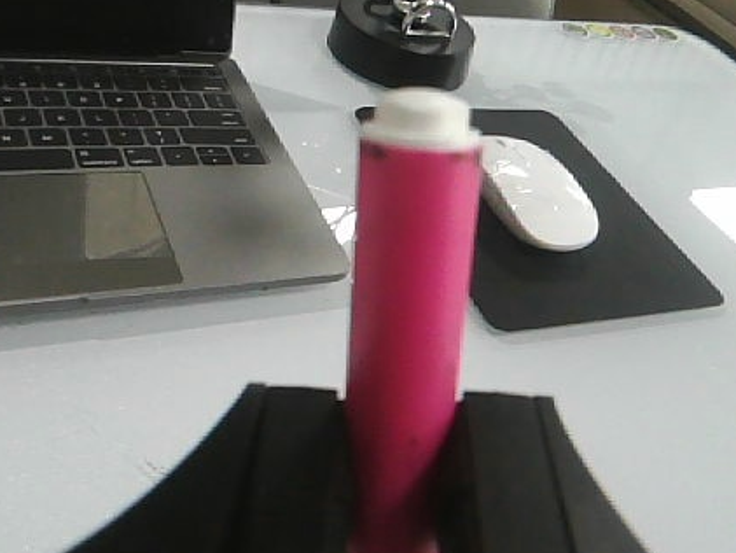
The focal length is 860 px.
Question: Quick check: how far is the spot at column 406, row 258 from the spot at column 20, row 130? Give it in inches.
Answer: I get 15.5 in.

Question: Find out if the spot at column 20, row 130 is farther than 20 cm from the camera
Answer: Yes

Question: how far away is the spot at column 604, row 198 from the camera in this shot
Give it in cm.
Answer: The camera is 55.0 cm from the spot at column 604, row 198.

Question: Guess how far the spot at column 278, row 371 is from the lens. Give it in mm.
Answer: Roughly 373 mm.

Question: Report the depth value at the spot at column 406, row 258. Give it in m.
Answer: The spot at column 406, row 258 sits about 0.096 m away.

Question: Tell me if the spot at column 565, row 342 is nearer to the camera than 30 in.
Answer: Yes

